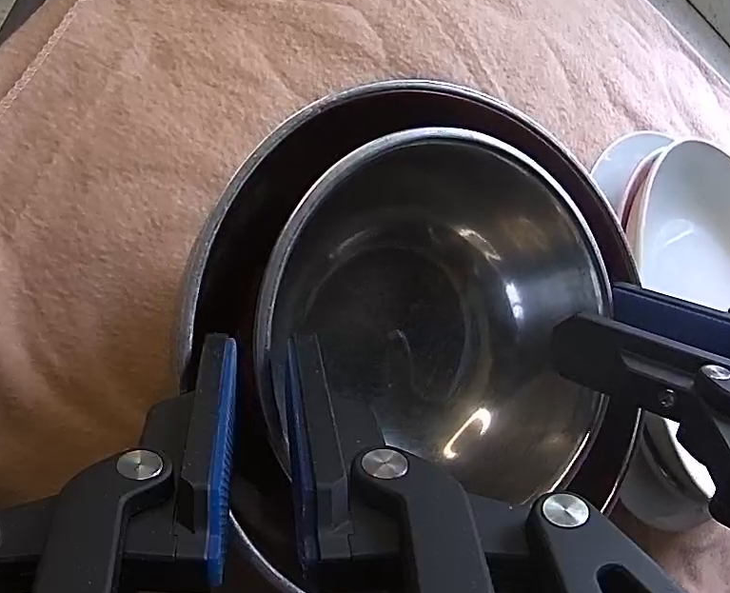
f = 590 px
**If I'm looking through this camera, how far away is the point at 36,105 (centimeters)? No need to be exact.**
17

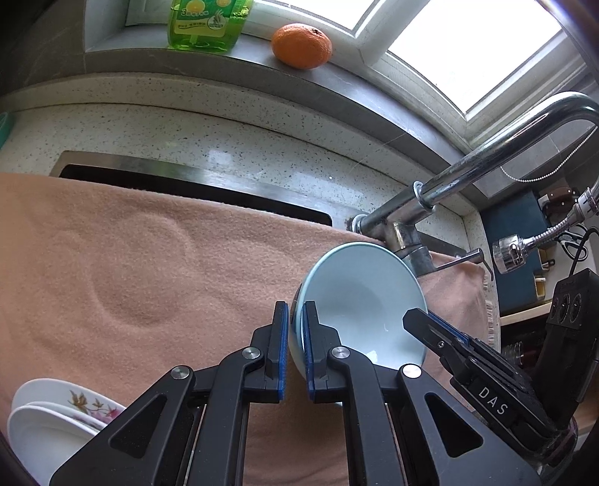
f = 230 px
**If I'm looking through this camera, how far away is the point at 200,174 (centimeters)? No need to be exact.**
22

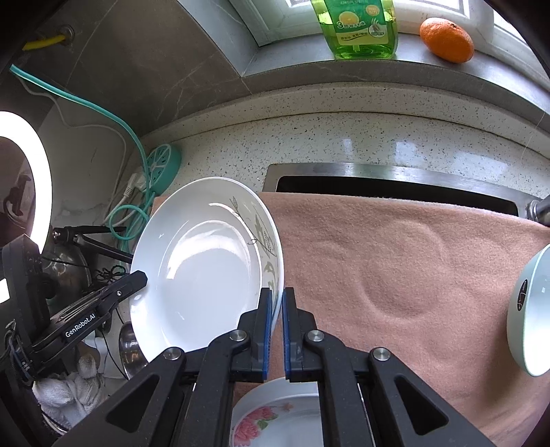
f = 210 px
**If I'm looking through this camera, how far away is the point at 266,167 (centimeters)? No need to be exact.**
29

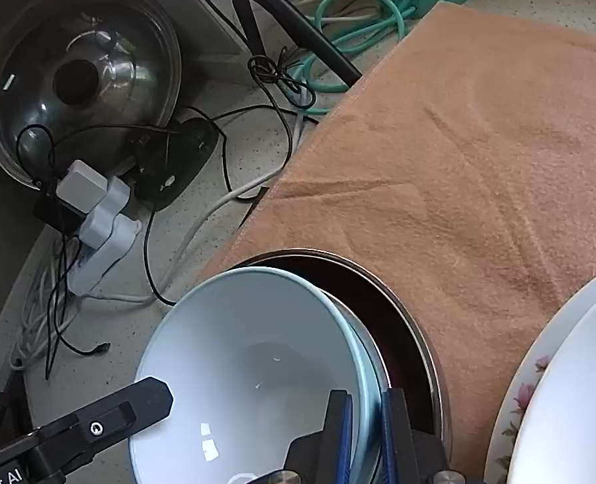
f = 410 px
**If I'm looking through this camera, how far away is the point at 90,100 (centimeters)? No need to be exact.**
49

